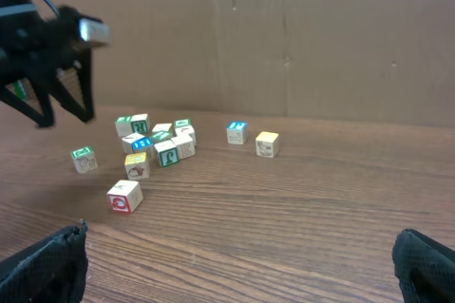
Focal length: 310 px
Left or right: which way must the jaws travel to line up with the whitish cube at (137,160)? left
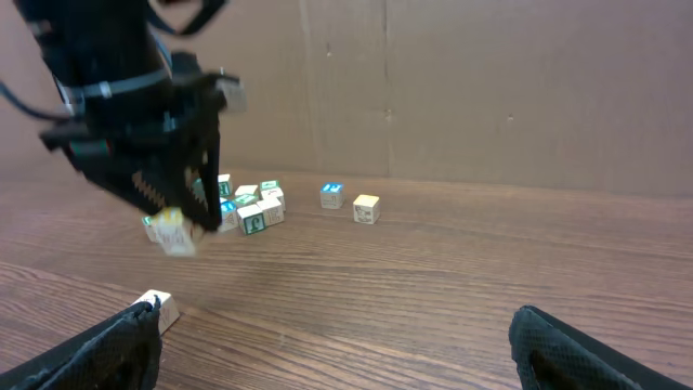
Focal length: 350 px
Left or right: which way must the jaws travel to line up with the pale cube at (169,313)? left
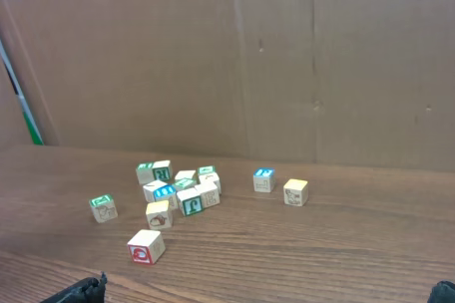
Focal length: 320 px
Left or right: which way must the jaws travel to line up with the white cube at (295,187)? right
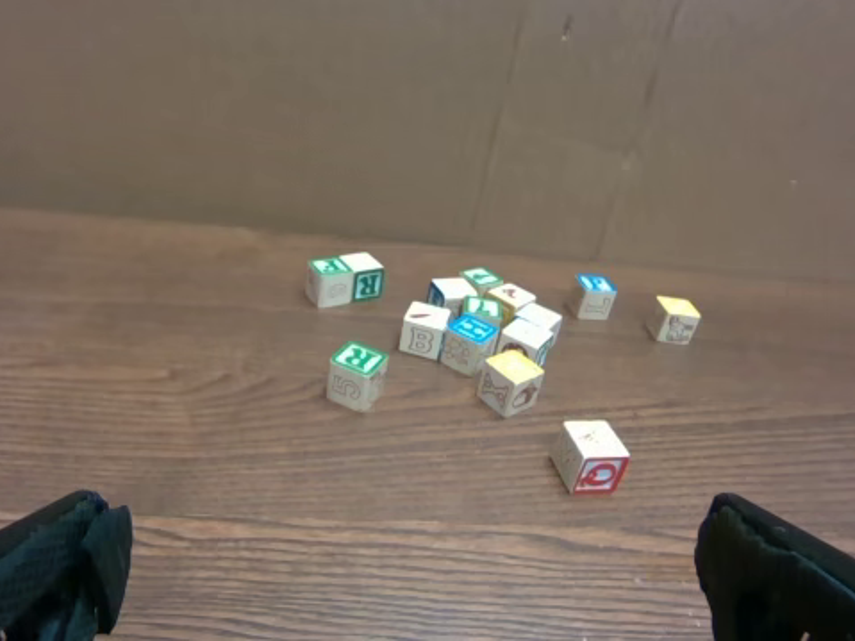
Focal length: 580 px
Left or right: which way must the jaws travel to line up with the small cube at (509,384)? right
